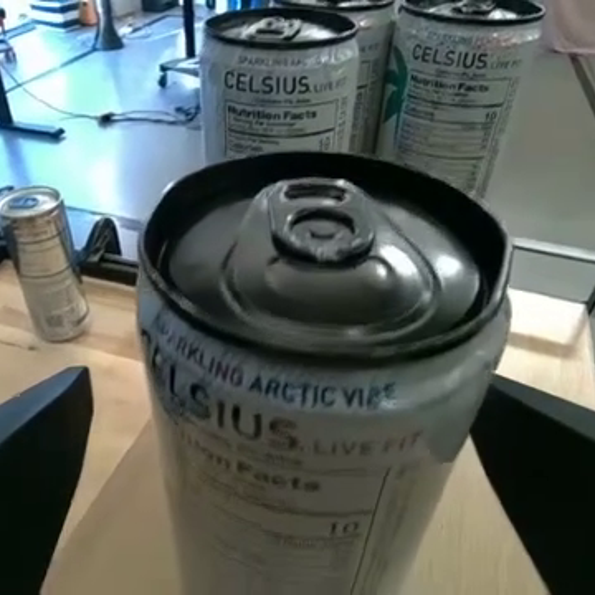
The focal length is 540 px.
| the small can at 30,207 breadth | 4.6cm |
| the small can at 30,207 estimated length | 14.0cm |
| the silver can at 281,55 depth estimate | 16.8cm |
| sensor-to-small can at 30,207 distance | 43.2cm |
